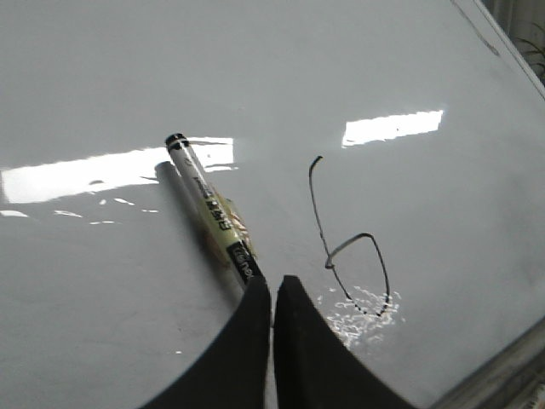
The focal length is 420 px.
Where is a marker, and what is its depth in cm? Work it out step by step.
Pixel: (215, 215)
Endpoints: (200, 214), (221, 202)
Apparent span = sqrt((221 - 200)^2 + (214 - 202)^2) = 24 px
Actual span ≈ 1.5 cm
Distance from the camera = focal length * actual span / apparent span = 420 * 1.5 / 24 = 26.2 cm
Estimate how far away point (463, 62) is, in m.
0.538
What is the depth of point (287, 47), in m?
0.393
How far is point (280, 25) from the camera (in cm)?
40.1
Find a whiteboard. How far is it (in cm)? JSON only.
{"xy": [417, 104], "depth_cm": 45.3}
